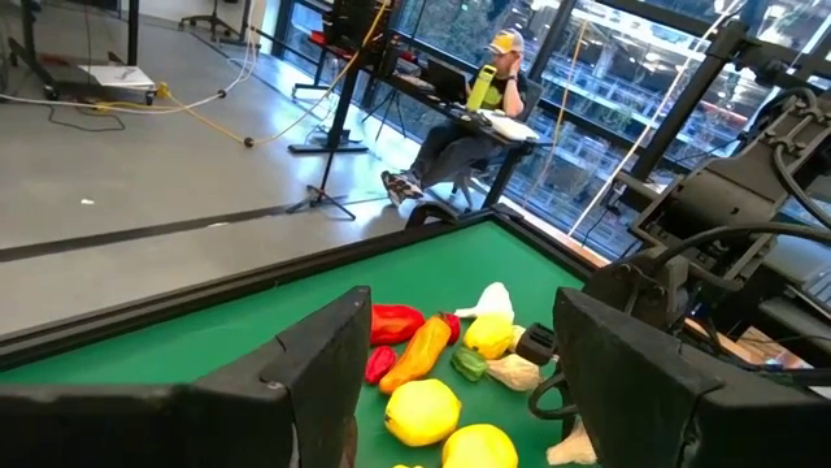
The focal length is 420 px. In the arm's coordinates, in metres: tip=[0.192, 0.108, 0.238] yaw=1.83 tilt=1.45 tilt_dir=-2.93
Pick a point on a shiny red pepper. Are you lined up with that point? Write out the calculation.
Shiny red pepper: at (451, 319)
Where the gripper would land, going straight down: below the image
Gap right in the image ~ 0.109 m
Gap up in the image ~ 0.300 m
Image right, in the arm's axes = (cos(yaw), sin(yaw)) = (cos(1.83), sin(1.83)) = (-0.256, 0.967)
Image up, in the arm's axes = (-sin(yaw), cos(yaw)) = (-0.967, -0.256)
Move = gap right * image right + gap up * image up = 0.109 * (-0.256, 0.967) + 0.300 * (-0.967, -0.256) = (-0.318, 0.029) m
Target = tip + move = (0.192, 0.108) + (-0.318, 0.029) = (-0.126, 0.137) m
Distance to move = sqrt((-0.318)**2 + 0.029**2) = 0.319 m
Lined up (within 0.02 m)? 0.319 >= 0.02, so no
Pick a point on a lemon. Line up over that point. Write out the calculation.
Lemon: at (422, 414)
Where the gripper would land, going straight down: below the image
Gap right in the image ~ 0.069 m
Gap up in the image ~ 0.145 m
Image right, in the arm's axes = (cos(yaw), sin(yaw)) = (cos(1.83), sin(1.83)) = (-0.256, 0.967)
Image up, in the arm's axes = (-sin(yaw), cos(yaw)) = (-0.967, -0.256)
Move = gap right * image right + gap up * image up = 0.069 * (-0.256, 0.967) + 0.145 * (-0.967, -0.256) = (-0.158, 0.030) m
Target = tip + move = (0.192, 0.108) + (-0.158, 0.030) = (0.034, 0.138) m
Distance to move = sqrt((-0.158)**2 + 0.030**2) = 0.161 m
Lined up already (within 0.02 m)? 0.161 >= 0.02, so no
